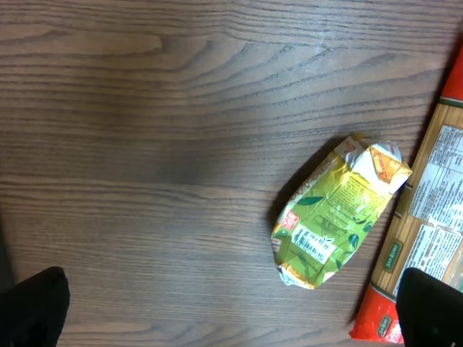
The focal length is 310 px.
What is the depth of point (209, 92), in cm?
26.1
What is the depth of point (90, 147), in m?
0.275
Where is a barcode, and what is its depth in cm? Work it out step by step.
Location: (317, 246)
Endpoints: (295, 231), (329, 254)
Size in the image = sqrt((329 - 295)^2 + (254 - 231)^2) = 41 px
True size ≈ 3.5 cm
Depth = focal length * true size / size in the image = 310 * 3.5 / 41 = 26.5 cm
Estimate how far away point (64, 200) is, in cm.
29.1
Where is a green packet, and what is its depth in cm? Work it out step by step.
Location: (337, 203)
Endpoints: (283, 280), (381, 142)
Size in the image = sqrt((381 - 283)^2 + (280 - 142)^2) = 169 px
True size ≈ 13.6 cm
Depth = focal length * true size / size in the image = 310 * 13.6 / 169 = 24.9 cm
